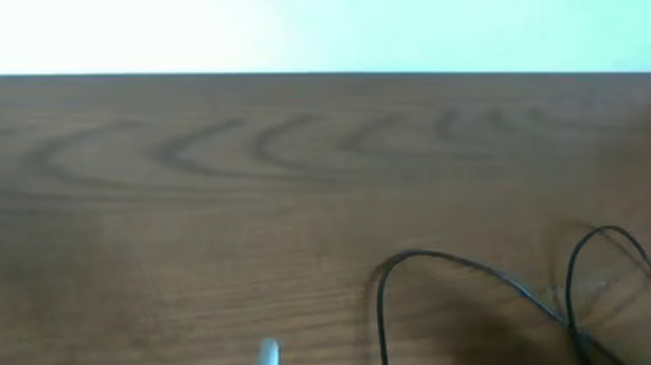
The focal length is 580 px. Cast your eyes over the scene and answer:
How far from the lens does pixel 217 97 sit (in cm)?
58.3

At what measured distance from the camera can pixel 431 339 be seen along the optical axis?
1.665ft

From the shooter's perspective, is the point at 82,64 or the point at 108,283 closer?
the point at 108,283

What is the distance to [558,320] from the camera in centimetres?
57.9

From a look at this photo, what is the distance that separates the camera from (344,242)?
53.4 cm

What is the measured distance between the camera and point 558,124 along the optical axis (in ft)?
2.579

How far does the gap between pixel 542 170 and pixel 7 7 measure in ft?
1.952

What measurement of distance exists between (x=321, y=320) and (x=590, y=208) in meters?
0.392

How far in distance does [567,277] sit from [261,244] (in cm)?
32.9

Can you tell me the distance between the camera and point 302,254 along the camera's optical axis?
50.7cm

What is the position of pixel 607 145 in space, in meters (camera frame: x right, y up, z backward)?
(0.366, 0.047, -0.800)

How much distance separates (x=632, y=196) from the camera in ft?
2.466

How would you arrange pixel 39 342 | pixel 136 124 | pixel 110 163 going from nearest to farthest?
1. pixel 39 342
2. pixel 110 163
3. pixel 136 124

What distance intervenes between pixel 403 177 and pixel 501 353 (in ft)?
0.645

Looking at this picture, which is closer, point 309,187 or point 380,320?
point 380,320

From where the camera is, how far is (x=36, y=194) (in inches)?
17.31

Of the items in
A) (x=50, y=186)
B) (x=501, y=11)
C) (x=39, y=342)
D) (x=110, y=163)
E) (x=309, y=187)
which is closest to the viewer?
(x=39, y=342)

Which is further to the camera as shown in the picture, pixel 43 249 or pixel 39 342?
pixel 43 249

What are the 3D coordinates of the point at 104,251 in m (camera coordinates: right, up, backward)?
(-0.174, -0.054, -0.435)

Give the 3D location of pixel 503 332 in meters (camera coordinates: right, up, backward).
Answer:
(0.162, -0.138, -0.543)

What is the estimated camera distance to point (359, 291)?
1.663 feet

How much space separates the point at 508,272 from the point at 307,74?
29.9cm

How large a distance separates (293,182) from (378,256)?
0.347ft
